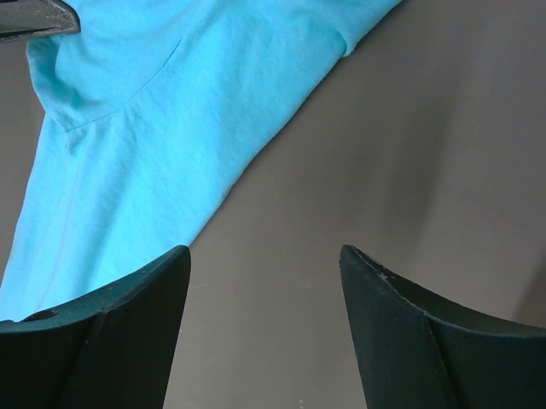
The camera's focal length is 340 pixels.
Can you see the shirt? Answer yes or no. Yes.
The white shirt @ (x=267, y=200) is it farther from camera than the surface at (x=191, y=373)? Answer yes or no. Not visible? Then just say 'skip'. skip
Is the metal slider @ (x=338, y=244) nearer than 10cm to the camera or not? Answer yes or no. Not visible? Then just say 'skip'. skip
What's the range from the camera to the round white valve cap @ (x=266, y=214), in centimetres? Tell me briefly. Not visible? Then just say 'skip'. skip
